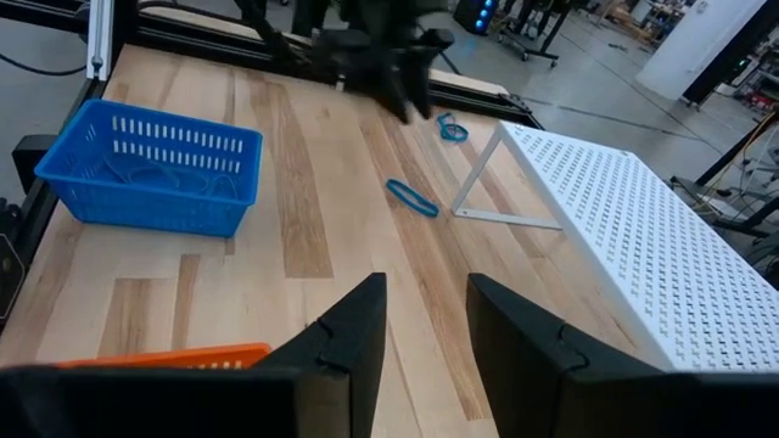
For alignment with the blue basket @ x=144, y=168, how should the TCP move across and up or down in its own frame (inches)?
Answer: left: 10.2, down: 1.3
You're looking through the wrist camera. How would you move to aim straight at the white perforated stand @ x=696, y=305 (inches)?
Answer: right: 9.0, down: 4.5
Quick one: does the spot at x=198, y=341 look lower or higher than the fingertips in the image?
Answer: lower
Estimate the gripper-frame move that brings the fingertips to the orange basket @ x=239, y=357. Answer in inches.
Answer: left: 4.1, down: 4.3, forward: 4.1
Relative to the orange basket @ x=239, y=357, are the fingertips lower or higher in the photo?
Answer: higher
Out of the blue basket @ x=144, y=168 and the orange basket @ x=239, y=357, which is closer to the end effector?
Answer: orange basket
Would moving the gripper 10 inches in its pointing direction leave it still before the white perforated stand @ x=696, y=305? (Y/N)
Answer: N
